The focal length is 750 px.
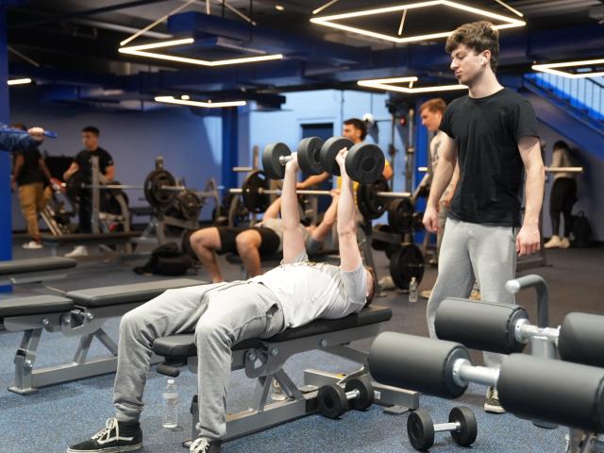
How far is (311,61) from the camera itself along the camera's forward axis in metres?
9.48

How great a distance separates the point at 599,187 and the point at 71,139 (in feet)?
27.5

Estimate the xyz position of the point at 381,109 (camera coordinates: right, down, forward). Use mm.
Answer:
(1375, -2009, 12938)

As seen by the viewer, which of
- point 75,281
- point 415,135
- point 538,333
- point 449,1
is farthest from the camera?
point 415,135

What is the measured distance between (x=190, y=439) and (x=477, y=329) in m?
1.49

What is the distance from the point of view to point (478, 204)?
2.88 meters

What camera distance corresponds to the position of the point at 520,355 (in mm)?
1194

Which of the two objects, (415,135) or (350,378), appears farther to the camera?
(415,135)

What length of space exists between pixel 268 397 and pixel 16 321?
109 centimetres

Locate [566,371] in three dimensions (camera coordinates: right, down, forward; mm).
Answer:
(398, 218, 1130)

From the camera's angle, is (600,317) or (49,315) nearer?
(600,317)

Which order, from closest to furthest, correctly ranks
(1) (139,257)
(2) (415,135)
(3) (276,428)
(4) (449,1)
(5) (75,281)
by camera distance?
1. (3) (276,428)
2. (4) (449,1)
3. (5) (75,281)
4. (1) (139,257)
5. (2) (415,135)

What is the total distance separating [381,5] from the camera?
5.25 meters

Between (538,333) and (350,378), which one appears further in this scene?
(350,378)

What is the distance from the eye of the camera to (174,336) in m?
2.61

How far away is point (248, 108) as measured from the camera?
14.2 m

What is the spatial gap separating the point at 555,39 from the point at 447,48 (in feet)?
16.5

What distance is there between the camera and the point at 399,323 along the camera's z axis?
15.5 feet

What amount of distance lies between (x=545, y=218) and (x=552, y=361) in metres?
10.7

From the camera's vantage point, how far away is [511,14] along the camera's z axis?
8.15 meters

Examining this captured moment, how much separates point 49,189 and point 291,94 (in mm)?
5929

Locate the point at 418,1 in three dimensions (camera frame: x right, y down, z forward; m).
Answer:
(0.81, -1.56, 5.20)

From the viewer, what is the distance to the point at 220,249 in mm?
5199
